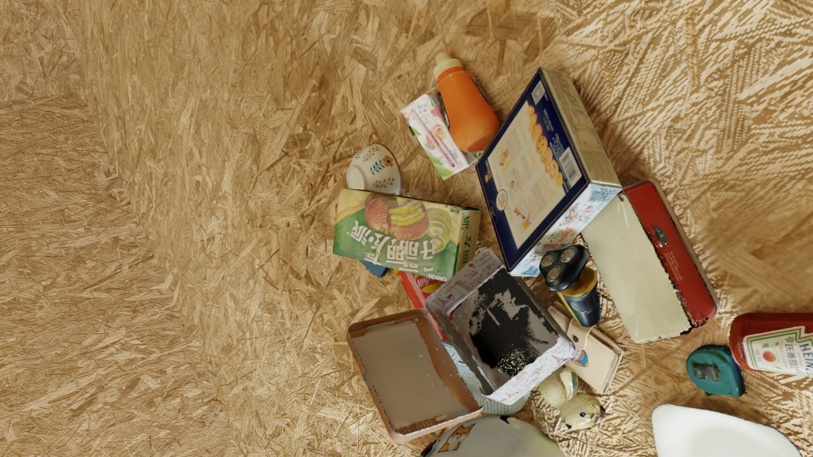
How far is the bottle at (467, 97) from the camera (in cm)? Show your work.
Endpoints: (435, 57), (490, 142)
Real size ≈ 14.0 cm
Apparent size = √((490 - 435)² + (142 - 57)²) = 101 px
Focal length ≈ 580 px
Depth = focal length · real size / apparent size = 580 · 14.0 / 101 = 80.4 cm
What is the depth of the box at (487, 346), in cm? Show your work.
Endpoints: (373, 399), (541, 304)
Real size ≈ 26.1 cm
Apparent size = √((541 - 373)² + (399 - 304)²) = 193 px
Depth = focal length · real size / apparent size = 580 · 26.1 / 193 = 78.4 cm
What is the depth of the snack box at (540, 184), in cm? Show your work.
Endpoints: (544, 68), (514, 275)
Real size ≈ 25.2 cm
Apparent size = √((544 - 514)² + (275 - 68)²) = 209 px
Depth = focal length · real size / apparent size = 580 · 25.2 / 209 = 69.9 cm
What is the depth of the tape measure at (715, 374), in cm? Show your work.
Endpoints: (687, 370), (740, 370)
Real size ≈ 5.9 cm
Apparent size = 740 - 687 = 53 px
Depth = focal length · real size / apparent size = 580 · 5.9 / 53 = 64.6 cm
